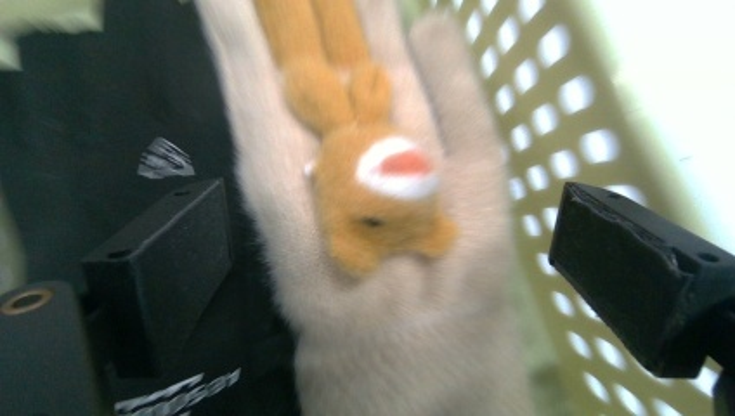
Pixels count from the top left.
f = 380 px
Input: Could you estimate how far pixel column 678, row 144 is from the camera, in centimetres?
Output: 17.1 cm
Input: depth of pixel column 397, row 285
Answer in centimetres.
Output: 11.8 cm
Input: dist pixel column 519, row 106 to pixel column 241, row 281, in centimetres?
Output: 10.8 cm
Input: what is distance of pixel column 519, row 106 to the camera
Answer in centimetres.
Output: 12.5 cm
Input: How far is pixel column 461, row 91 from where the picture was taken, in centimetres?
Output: 13.7 cm
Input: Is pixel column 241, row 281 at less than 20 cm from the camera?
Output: yes
